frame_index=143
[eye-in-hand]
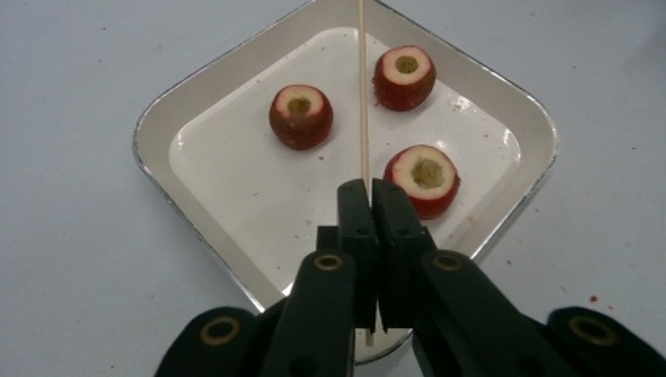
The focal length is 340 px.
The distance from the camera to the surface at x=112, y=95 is 18.6 centimeters.
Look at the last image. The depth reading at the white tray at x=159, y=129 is 16.1 centimeters.
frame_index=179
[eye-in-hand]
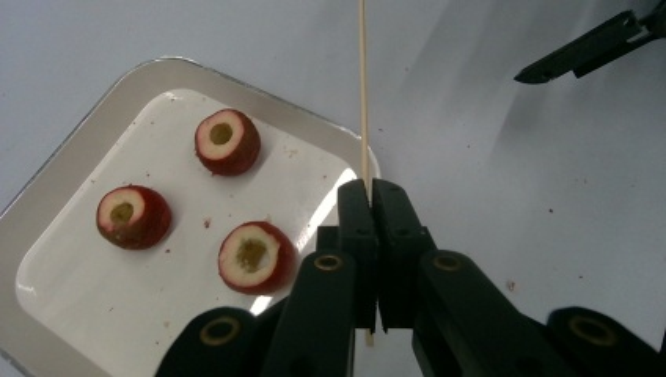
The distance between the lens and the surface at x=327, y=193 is 16.5 centimeters.
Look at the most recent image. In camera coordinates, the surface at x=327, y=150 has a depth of 17.1 centimeters.
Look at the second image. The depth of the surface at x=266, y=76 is 19.5 centimeters.
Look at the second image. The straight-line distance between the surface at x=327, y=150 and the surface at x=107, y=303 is 12.5 centimeters.
